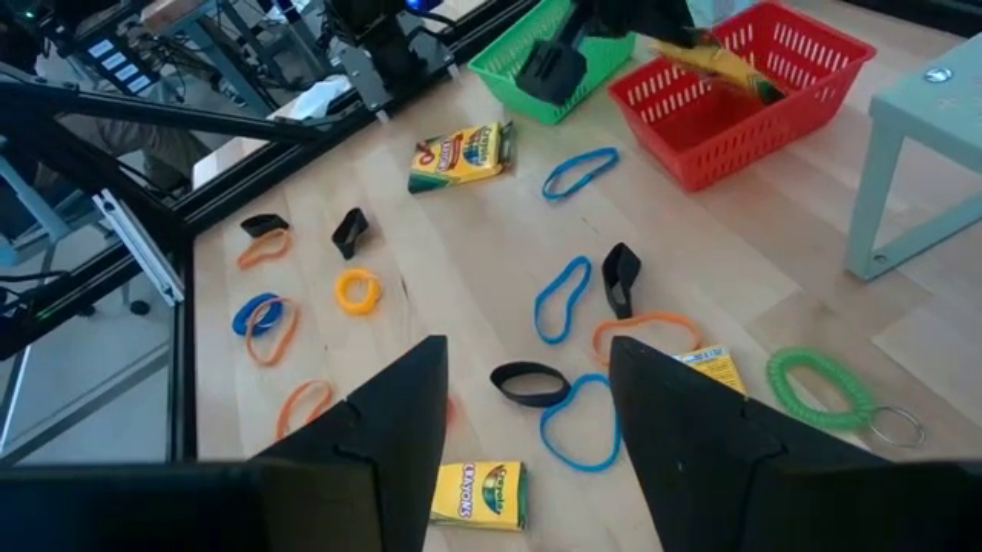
Lining the jaws up with the green coil @ 821,384 requires a translation of 18.1cm right and 10.4cm down.
The approach-axis offset between the TCP and the green coil @ 821,384 is 14.9cm.
